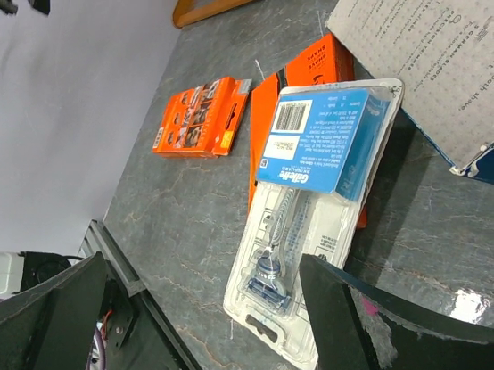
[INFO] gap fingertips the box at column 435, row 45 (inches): 7.1
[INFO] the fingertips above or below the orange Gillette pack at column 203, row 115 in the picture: below
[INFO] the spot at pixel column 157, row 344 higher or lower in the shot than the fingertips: lower
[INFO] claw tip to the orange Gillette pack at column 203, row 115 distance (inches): 13.1
